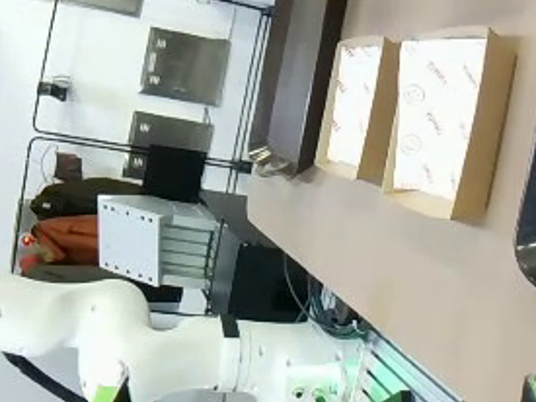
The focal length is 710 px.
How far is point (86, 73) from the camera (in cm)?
418.8
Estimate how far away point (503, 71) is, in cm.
50.1
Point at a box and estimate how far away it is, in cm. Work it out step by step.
Position in the image: (455, 75)
Edges: (437, 217), (461, 29)
Span in the image = sqrt((461 - 437)^2 + (217 - 29)^2) = 190 px
True span ≈ 14.9 cm
Depth = focal length * true span / span in the image = 710 * 14.9 / 190 = 55.7 cm
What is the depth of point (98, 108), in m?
4.244
